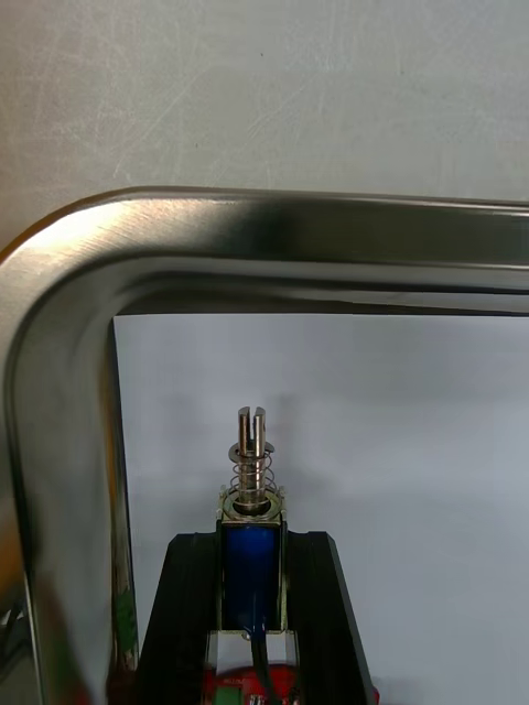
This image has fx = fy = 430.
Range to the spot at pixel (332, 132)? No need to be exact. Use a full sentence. Along the camera's viewing axis, the spot at pixel (332, 132) is 10 centimetres out.
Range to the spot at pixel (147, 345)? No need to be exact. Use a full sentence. Along the camera's viewing axis, the spot at pixel (147, 345) is 10 centimetres out.
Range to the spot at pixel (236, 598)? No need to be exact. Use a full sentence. Along the camera's viewing axis, the spot at pixel (236, 598) is 9 centimetres out.
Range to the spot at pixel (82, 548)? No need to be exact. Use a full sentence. Along the camera's viewing axis, the spot at pixel (82, 548) is 10 centimetres out.
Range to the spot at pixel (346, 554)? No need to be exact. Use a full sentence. Along the camera's viewing axis, the spot at pixel (346, 554) is 12 centimetres out.
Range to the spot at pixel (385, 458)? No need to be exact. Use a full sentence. Along the camera's viewing axis, the spot at pixel (385, 458) is 12 centimetres out.
